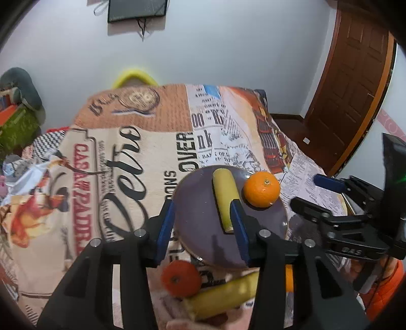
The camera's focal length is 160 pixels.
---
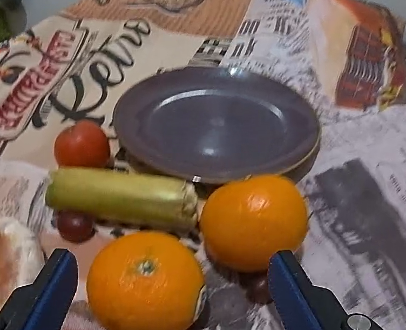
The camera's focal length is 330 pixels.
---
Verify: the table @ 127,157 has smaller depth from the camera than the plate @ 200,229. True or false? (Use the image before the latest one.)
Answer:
false
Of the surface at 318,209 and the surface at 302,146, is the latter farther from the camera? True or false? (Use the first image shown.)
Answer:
true
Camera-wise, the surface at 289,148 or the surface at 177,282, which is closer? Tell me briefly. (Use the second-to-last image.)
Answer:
Closer: the surface at 177,282
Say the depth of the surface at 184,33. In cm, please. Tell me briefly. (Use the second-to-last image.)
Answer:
83.3 cm, roughly.
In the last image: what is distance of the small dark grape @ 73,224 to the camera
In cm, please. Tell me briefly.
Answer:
21.6 cm from the camera.
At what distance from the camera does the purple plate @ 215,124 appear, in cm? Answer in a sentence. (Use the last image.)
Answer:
The depth is 31.8 cm.
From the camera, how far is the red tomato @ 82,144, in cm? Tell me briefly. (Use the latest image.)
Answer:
Close to 25.0 cm.
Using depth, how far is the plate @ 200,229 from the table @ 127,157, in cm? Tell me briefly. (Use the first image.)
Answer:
Around 19.2 cm, point to point.
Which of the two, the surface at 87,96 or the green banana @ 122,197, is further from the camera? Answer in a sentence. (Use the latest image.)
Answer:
It's the surface at 87,96.
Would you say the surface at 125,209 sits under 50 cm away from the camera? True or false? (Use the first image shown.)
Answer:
true
